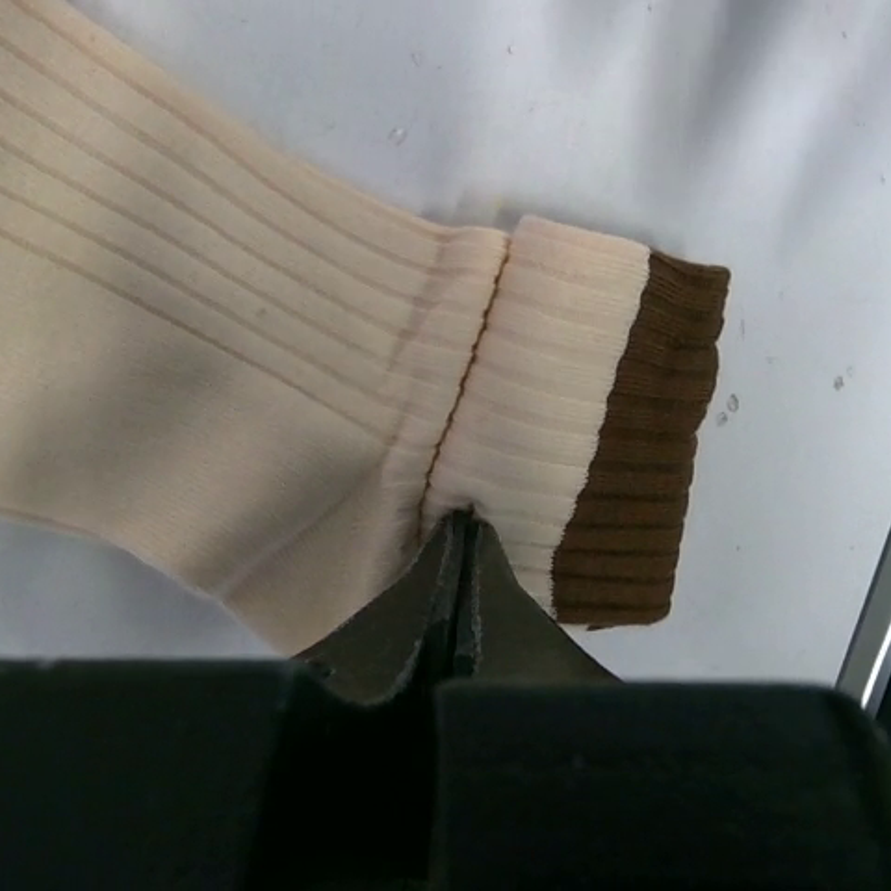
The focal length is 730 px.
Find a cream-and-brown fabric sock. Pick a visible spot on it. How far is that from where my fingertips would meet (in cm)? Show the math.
Where the fingertips would meet: pixel (469, 536), depth ≈ 14.9 cm
Cream-and-brown fabric sock: pixel (190, 353), depth ≈ 12.9 cm
Ahead = object depth − fingertip depth = 12.9 − 14.9 = -2.0 cm
Right of the fingertips ≈ -4.9 cm
Down from the fingertips ≈ -3.5 cm
Total distance = √(ahead² + right² + down²) = √((-2.0)² + (-4.9)² + (-3.5)²) = 6.3 cm
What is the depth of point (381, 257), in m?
0.14
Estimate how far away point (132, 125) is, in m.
0.12
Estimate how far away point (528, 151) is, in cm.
14.9
